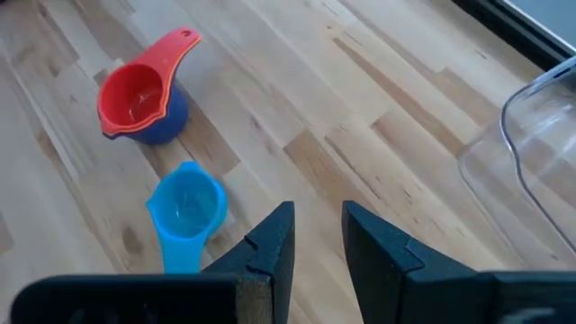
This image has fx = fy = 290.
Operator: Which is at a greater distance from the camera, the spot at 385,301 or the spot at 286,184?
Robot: The spot at 286,184.
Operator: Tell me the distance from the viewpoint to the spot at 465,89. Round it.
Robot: 13 inches.
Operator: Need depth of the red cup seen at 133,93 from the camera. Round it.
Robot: 13 inches.
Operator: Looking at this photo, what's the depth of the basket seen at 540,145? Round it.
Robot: 12 inches.
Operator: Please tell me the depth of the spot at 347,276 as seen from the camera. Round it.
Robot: 11 inches.
